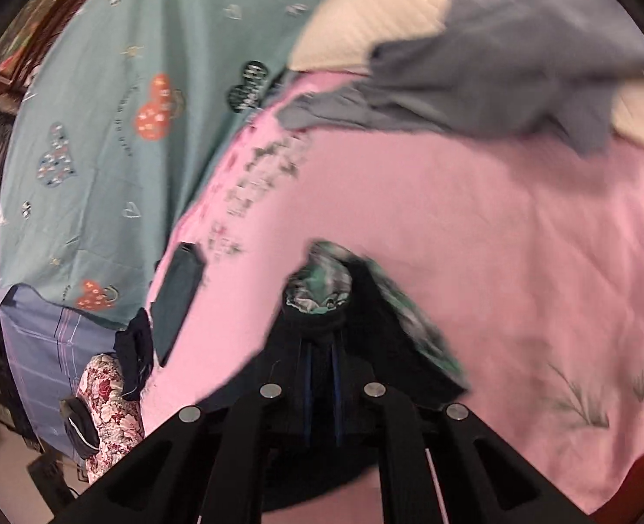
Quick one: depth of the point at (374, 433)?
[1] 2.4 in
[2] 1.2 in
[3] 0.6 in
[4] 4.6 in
[1]
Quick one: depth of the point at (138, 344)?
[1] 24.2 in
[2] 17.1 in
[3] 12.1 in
[1]
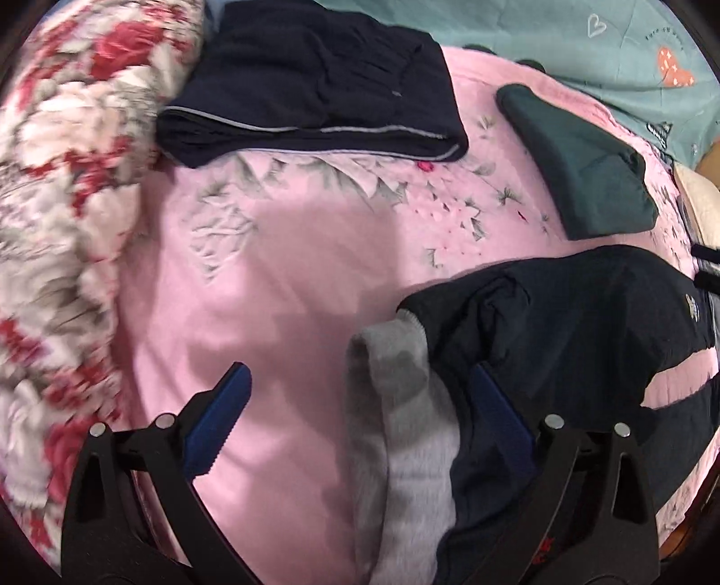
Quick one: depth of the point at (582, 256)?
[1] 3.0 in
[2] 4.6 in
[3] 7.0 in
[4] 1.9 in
[3]
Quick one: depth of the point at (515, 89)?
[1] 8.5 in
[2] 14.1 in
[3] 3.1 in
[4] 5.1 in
[1]
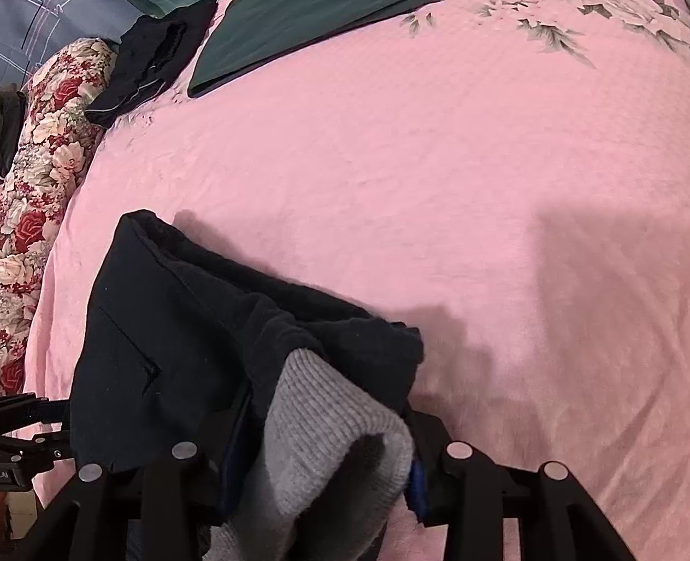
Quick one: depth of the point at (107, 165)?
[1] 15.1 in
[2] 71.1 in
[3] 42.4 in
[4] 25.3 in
[1]
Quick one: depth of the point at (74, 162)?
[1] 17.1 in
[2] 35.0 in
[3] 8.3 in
[1]
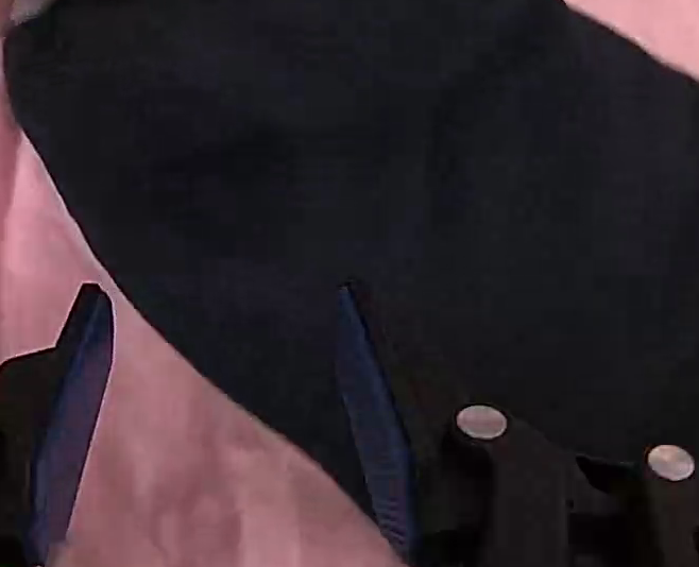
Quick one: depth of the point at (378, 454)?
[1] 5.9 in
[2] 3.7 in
[2]
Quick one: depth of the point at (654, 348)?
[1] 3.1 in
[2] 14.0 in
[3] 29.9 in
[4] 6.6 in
[4]
